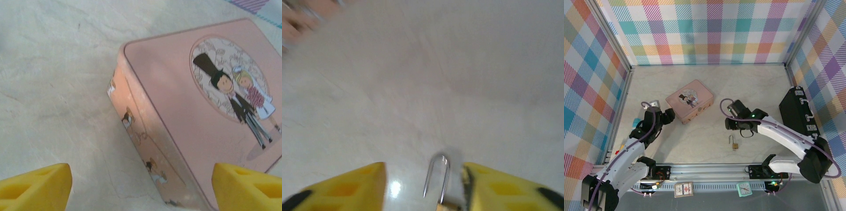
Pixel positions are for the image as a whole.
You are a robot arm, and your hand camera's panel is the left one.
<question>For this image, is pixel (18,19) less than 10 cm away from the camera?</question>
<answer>no</answer>
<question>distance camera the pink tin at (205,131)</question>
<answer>17.5 cm</answer>
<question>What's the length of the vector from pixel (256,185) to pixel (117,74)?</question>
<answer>16.2 cm</answer>
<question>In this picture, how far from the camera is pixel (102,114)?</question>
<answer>23.4 cm</answer>
